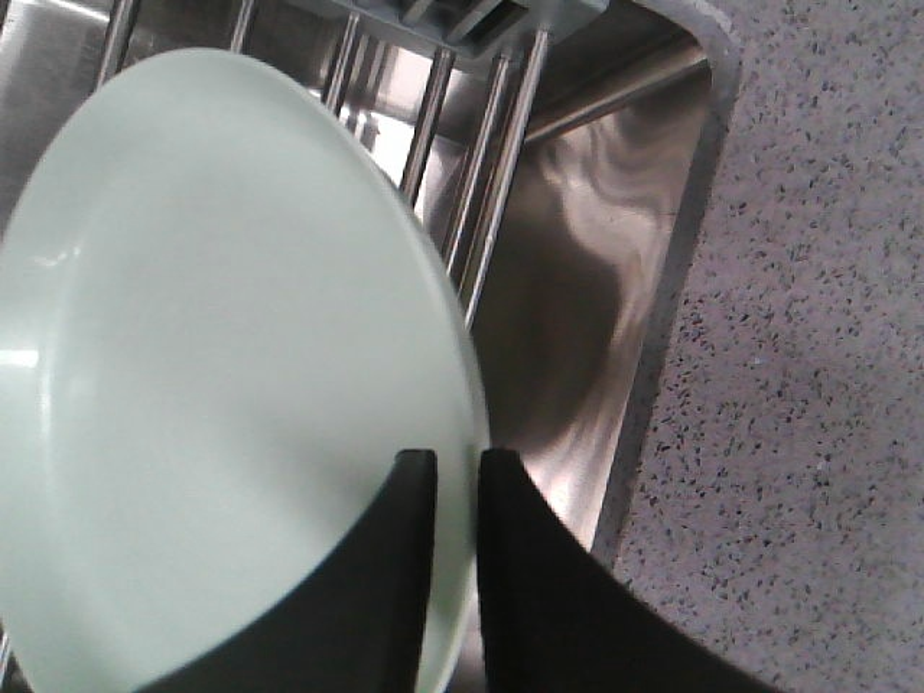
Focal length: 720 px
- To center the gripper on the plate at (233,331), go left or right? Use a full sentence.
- In this image, the plate at (233,331) sits on the gripper's left.
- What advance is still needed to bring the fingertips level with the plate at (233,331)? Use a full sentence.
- The approach-axis offset between the TCP and the plate at (233,331) is 52 mm.
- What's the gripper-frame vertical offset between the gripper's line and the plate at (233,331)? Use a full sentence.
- To bring the jaws onto the plate at (233,331) vertically in the wrist view, the gripper should travel 10 mm up.
